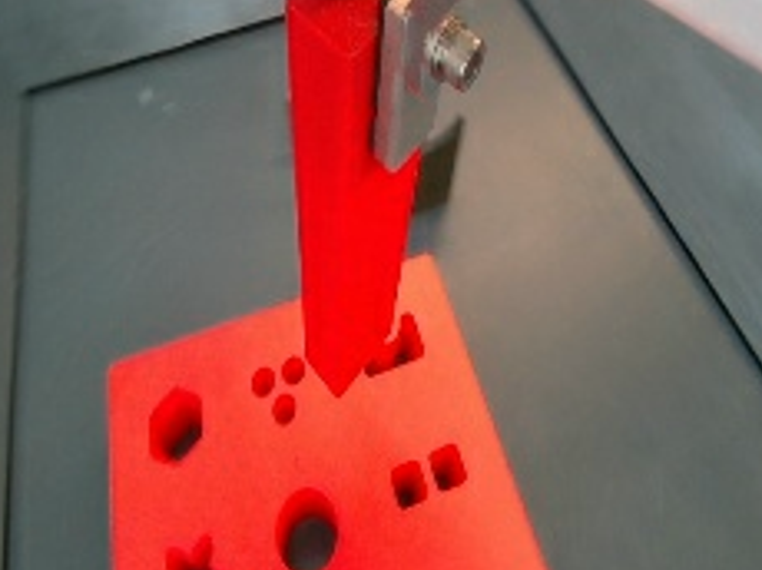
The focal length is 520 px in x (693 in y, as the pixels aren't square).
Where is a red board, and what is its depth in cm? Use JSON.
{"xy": [226, 439], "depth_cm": 31.6}
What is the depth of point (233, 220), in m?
0.45
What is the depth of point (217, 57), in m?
0.55
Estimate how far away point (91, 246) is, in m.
0.44
